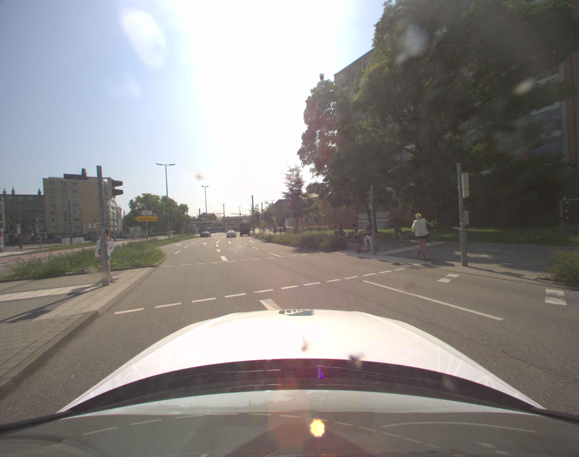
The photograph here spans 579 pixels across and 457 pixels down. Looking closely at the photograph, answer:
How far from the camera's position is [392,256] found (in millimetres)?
10364

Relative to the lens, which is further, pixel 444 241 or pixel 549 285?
pixel 444 241

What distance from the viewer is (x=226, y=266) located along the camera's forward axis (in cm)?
949

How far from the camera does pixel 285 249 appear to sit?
16551 millimetres

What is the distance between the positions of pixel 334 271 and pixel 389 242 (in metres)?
9.59

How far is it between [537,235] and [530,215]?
9.98 meters

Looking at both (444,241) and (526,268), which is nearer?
(526,268)

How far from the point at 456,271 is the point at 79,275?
13655 mm

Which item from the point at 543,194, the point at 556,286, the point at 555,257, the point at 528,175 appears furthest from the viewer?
the point at 543,194

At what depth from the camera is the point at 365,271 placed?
7.37m

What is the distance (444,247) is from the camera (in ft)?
37.1

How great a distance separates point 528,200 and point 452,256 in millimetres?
14744

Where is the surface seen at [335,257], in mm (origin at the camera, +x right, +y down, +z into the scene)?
(2123, 1523, 10915)

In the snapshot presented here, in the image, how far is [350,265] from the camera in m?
8.74

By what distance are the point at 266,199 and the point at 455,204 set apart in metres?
23.5

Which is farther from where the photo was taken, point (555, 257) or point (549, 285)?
point (555, 257)

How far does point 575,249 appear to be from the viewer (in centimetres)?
502

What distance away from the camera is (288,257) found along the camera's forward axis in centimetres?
1166

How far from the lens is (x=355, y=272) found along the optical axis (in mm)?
7325

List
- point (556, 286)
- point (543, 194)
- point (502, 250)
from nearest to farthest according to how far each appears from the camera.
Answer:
point (556, 286) → point (502, 250) → point (543, 194)

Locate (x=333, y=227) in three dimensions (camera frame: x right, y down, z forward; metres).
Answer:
(7.52, 0.01, 40.90)

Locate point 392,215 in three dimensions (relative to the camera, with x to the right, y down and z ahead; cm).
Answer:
(1481, -178, 3252)

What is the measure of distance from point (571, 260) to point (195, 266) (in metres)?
11.8
